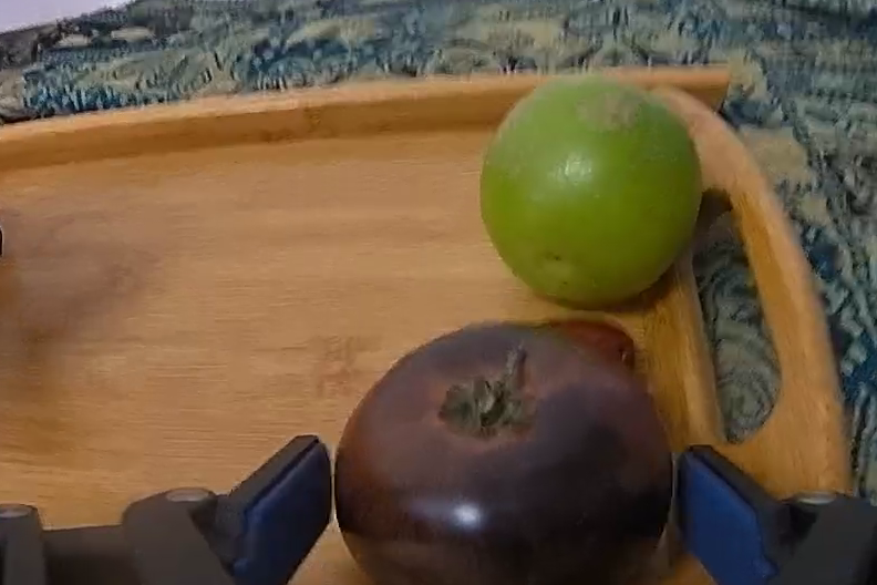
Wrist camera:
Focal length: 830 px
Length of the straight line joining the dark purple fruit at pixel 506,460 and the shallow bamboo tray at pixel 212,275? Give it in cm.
16 cm

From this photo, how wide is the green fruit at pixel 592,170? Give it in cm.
6 cm

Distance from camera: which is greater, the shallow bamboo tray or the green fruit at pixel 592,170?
the shallow bamboo tray

